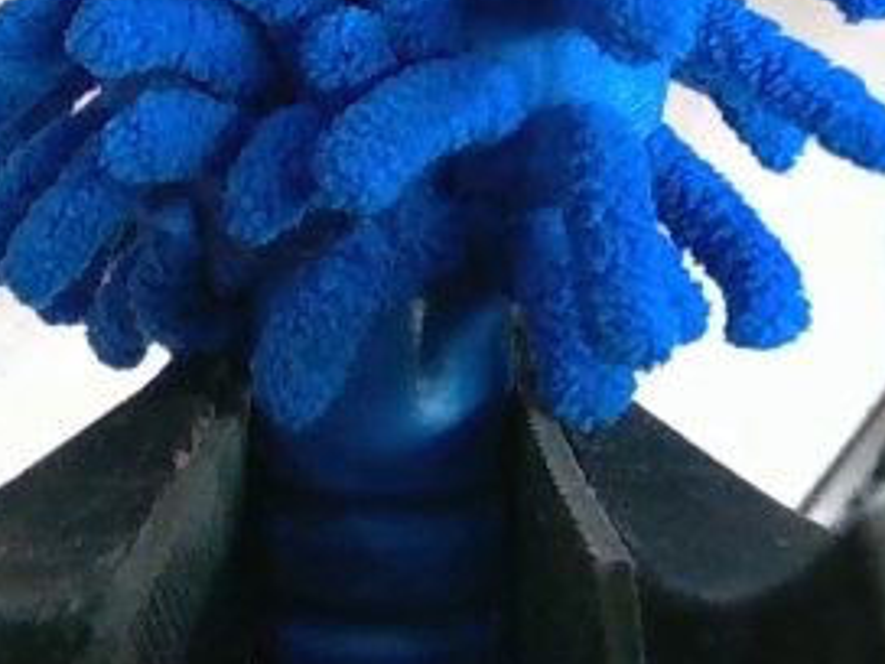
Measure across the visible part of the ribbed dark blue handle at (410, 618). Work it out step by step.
Physical span ≈ 2.1 cm
Endpoints: (265, 618), (505, 618)
Apparent span = 505 - 265 = 240 px
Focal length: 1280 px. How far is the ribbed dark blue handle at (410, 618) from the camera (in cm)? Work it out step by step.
Depth = focal length * physical span / apparent span = 1280 * 2.1 / 240 = 11.2 cm
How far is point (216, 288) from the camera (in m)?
0.115
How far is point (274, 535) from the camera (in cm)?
10.9
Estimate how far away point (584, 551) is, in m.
0.076
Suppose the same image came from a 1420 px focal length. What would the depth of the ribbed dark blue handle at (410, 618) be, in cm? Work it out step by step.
Depth = focal length * physical span / apparent span = 1420 * 2.1 / 240 = 12.4 cm
